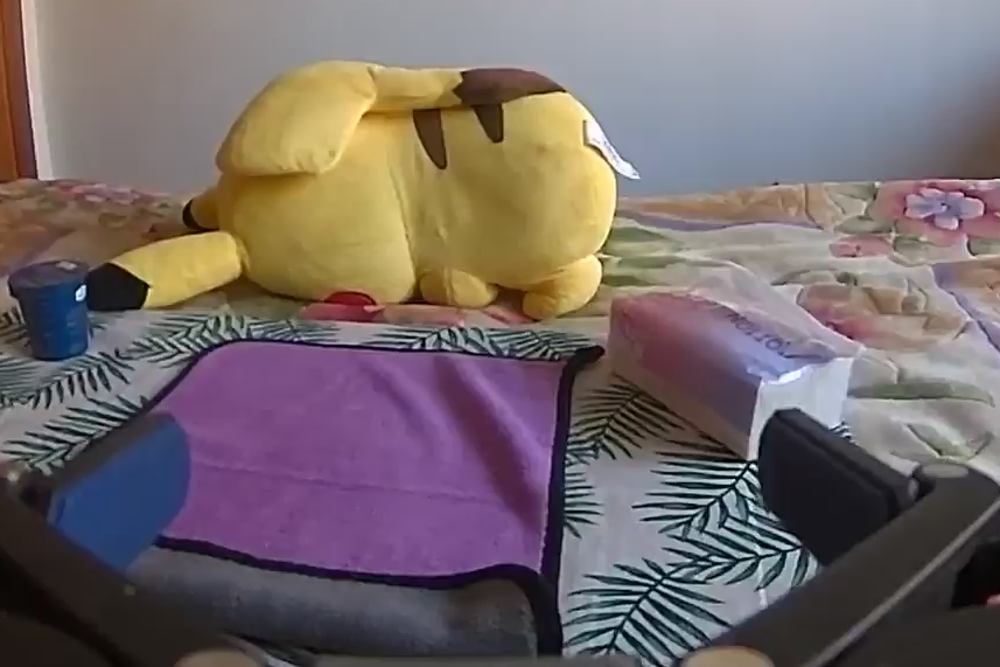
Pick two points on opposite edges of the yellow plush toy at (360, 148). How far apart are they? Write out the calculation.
Real size ≈ 21.3 cm
Endpoints: (358, 291), (362, 63)
Size in the image = √((362 − 358)² + (291 − 63)²) = 228 px
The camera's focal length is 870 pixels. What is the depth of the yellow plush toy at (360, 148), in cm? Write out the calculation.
Distance = focal length × real size ÷ size in the image = 870 × 21.3 ÷ 228 = 81.3 cm
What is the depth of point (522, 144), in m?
0.765
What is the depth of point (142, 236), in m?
0.968
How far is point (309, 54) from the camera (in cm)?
182.2
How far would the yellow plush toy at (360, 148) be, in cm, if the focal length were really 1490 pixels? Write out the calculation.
Distance = focal length × real size ÷ size in the image = 1490 × 21.3 ÷ 228 = 139.2 cm
